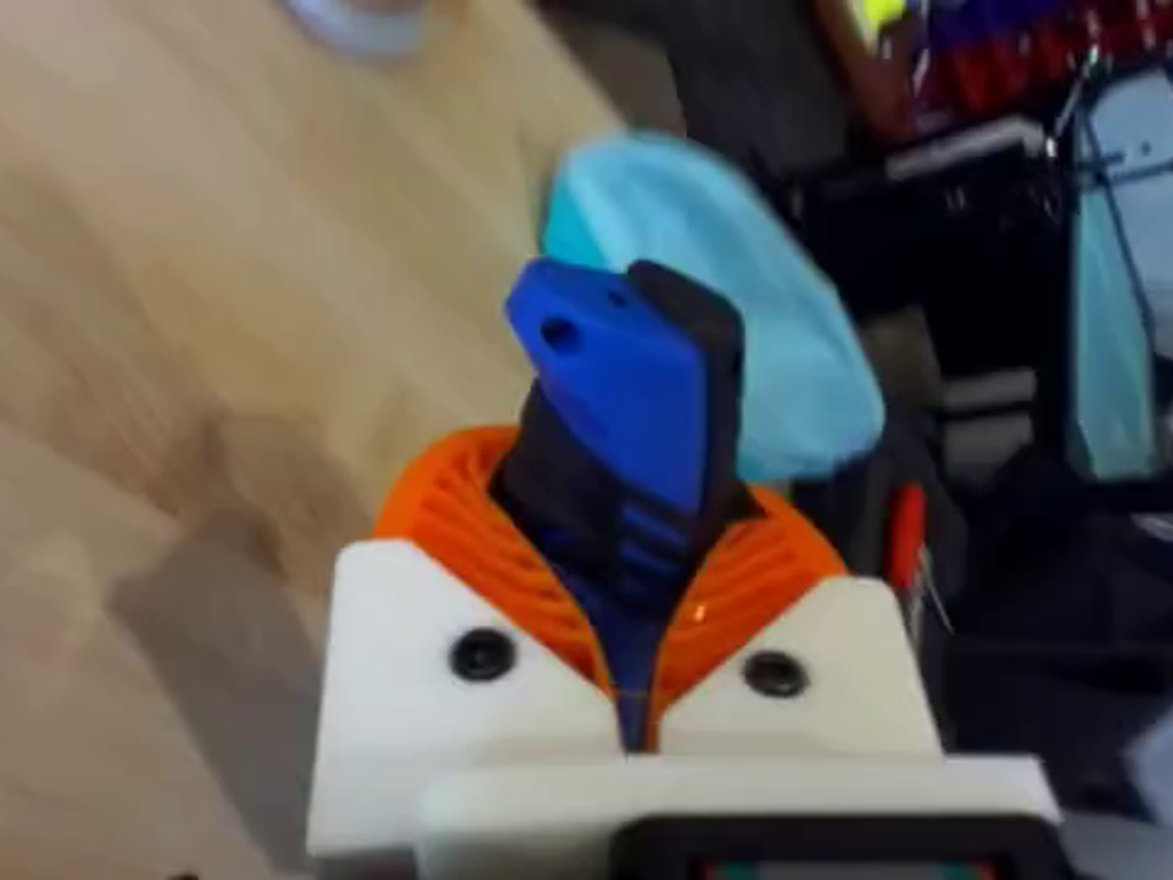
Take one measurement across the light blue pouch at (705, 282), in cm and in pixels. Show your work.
True size ≈ 21.6 cm
Endpoints: (584, 145), (857, 455)
Size in the image = sqrt((857 - 584)^2 + (455 - 145)^2) = 413 px
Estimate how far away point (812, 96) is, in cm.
284.6
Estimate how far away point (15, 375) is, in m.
0.232
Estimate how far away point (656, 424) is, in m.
0.177
